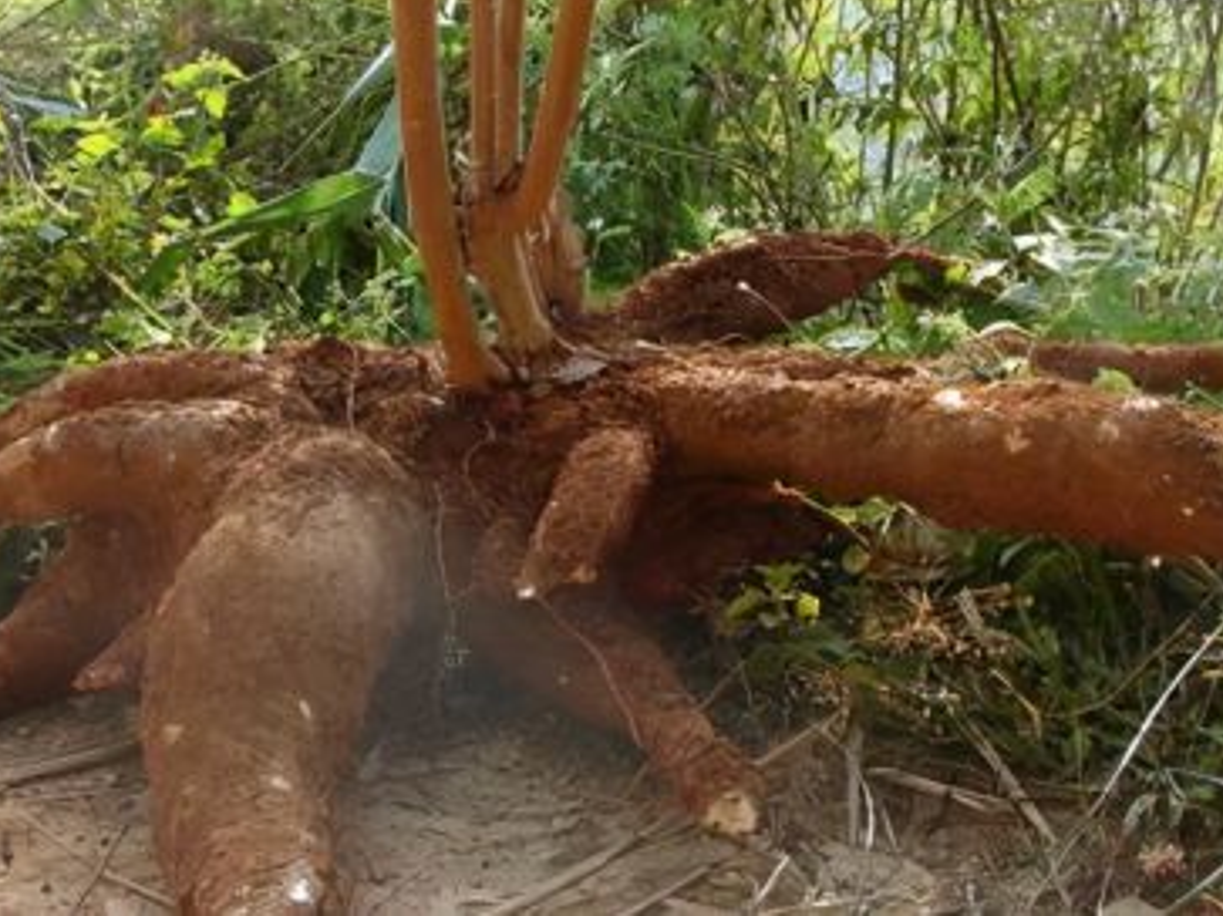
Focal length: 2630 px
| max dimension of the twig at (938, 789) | 0.09m. |
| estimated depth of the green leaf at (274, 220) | 2.16m. |
